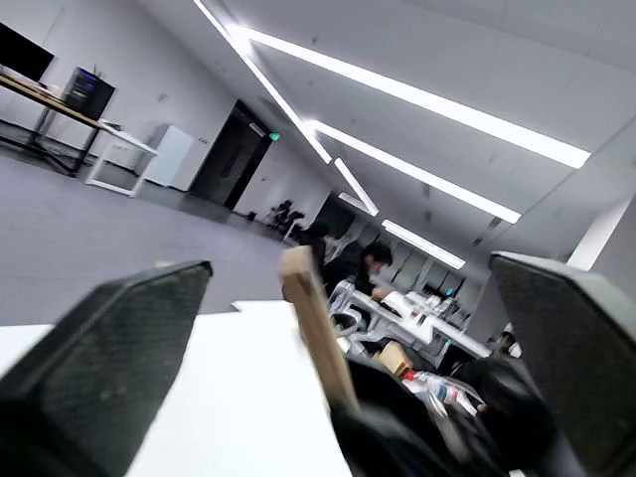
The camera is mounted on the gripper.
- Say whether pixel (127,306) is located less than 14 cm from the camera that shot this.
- Yep
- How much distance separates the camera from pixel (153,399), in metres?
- 0.069 m
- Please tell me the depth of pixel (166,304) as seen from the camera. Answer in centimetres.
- 7.3 cm
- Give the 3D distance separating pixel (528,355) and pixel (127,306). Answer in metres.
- 0.095 m
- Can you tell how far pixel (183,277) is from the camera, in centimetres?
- 8.1 cm
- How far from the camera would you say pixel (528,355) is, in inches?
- 3.1 in
